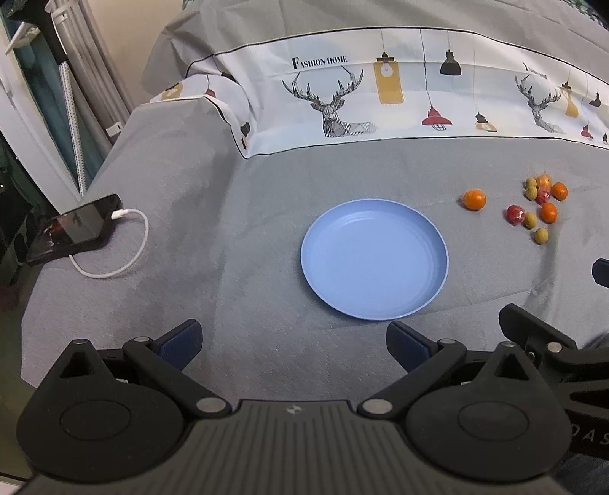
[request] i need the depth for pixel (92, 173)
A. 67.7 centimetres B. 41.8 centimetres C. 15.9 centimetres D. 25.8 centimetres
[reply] A.
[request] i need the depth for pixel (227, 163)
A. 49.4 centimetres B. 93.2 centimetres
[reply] A.
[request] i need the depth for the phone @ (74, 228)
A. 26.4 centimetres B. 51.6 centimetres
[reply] A.
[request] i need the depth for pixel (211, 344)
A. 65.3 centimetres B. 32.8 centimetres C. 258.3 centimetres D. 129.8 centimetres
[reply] B.
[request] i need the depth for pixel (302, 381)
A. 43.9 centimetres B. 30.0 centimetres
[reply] B.
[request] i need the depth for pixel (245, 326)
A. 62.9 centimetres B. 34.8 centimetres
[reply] B.
